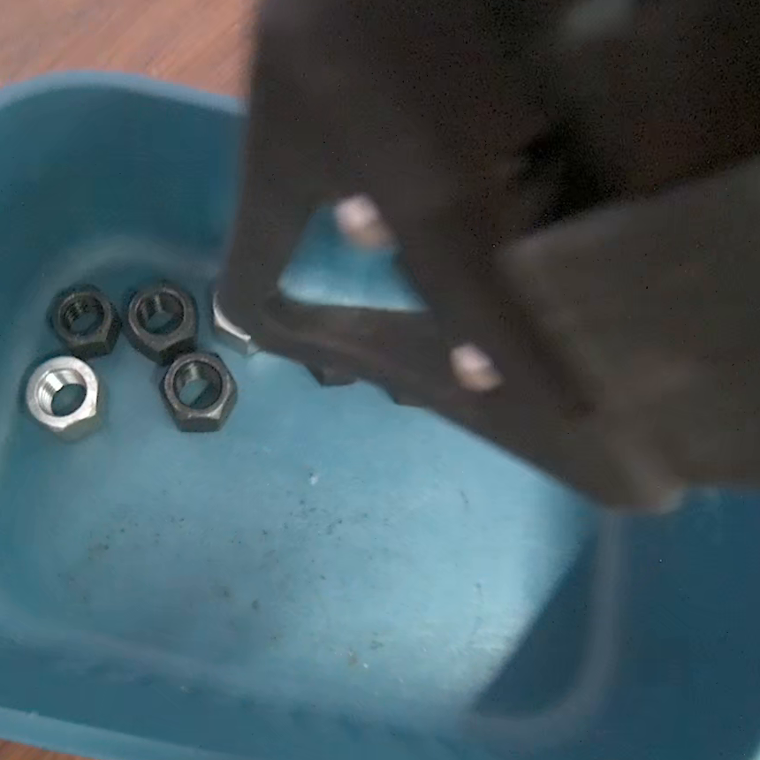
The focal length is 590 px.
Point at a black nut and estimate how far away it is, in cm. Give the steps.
Location: (161, 314)
Opposite edges: (145, 287), (179, 355)
Apparent size = √((179 − 145)² + (355 − 287)²) = 76 px
Physical size ≈ 2.6 cm
Distance from the camera = focal length × physical size / apparent size = 590 × 2.6 / 76 = 20.2 cm
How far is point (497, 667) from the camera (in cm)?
20.2
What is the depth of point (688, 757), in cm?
14.8
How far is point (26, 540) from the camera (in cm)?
20.0
